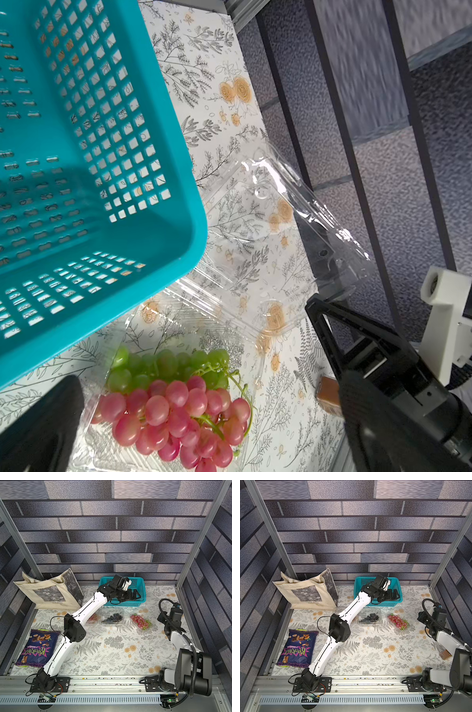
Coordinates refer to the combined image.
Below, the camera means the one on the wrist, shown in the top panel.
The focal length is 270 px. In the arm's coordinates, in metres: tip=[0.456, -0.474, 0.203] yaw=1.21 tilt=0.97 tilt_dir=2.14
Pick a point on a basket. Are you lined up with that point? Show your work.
Basket: at (185, 228)
Spot straight below the gripper: (71, 342)
Offset right in the picture ≈ 0.040 m
Offset up in the picture ≈ 0.077 m
Picture right, in the arm's axes = (cos(yaw), sin(yaw)) = (cos(1.21), sin(1.21)) = (0.353, 0.936)
Picture up, in the arm's axes = (-sin(yaw), cos(yaw)) = (-0.936, 0.353)
Move = offset right × picture right + offset up × picture up = 0.040 × (0.353, 0.936) + 0.077 × (-0.936, 0.353) = (-0.058, 0.065) m
Target = tip + move = (0.456, -0.474) + (-0.058, 0.065) = (0.398, -0.409) m
Length of the move = √((-0.058)² + 0.065²) = 0.087 m
Lined up (within 0.02 m)? 0.087 ≥ 0.02, so no
